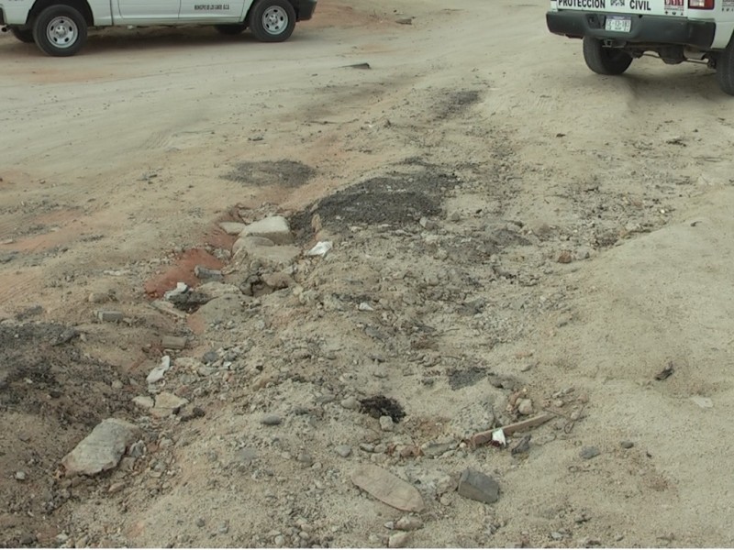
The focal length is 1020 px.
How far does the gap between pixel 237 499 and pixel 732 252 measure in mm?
3859

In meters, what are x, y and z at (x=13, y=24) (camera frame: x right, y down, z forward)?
(-4.79, -3.40, 13.84)

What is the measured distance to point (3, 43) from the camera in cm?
1522

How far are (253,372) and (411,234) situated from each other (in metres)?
2.15

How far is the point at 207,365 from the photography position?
5504 millimetres

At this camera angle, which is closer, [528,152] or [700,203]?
[700,203]

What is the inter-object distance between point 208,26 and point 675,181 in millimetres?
10467

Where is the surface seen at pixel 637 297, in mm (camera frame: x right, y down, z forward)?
(1552, 129, 5875)

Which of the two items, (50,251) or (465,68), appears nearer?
(50,251)

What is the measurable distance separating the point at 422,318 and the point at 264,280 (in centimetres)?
115

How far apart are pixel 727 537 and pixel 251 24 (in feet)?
43.0

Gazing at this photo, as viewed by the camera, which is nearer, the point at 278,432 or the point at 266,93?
the point at 278,432

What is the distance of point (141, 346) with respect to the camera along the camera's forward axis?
5.63 m

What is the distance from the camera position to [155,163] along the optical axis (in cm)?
893

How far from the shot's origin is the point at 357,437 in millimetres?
4730

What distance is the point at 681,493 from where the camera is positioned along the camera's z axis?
13.8 ft

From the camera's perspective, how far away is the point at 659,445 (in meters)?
4.54

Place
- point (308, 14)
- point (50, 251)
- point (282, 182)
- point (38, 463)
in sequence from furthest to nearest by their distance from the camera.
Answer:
point (308, 14), point (282, 182), point (50, 251), point (38, 463)

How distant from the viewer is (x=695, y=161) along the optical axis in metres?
8.86

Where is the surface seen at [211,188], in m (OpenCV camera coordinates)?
(-1.25, -0.70, 8.24)

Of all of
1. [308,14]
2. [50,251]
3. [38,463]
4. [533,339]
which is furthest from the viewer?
[308,14]

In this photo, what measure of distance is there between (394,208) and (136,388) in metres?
2.87

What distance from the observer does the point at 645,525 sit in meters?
4.03
